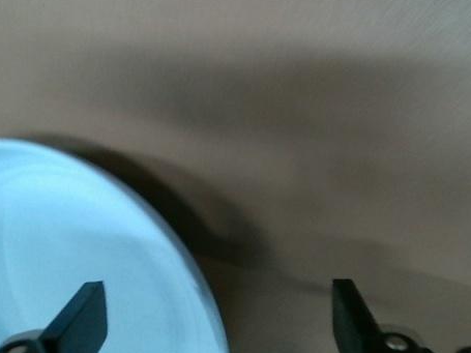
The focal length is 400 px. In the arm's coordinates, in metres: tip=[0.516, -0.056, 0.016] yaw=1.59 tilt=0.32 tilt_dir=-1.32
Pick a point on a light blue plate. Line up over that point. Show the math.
Light blue plate: pixel (19, 224)
Going straight down, the gripper lands at: (239, 260)
Error right in the image: about -0.125 m
Error up in the image: about 0.006 m
Image right, in the arm's axes = (cos(yaw), sin(yaw)) = (cos(1.59), sin(1.59)) = (-0.019, 1.000)
Image up, in the arm's axes = (-sin(yaw), cos(yaw)) = (-1.000, -0.019)
Move = error right * image right + error up * image up = -0.125 * (-0.019, 1.000) + 0.006 * (-1.000, -0.019) = (-0.004, -0.125) m
Goal = tip + move = (0.516, -0.056) + (-0.004, -0.125) = (0.512, -0.181) m
Length of the move = sqrt((-0.004)^2 + (-0.125)^2) = 0.125 m
Lined up already (within 0.02 m)? 0.125 >= 0.02, so no
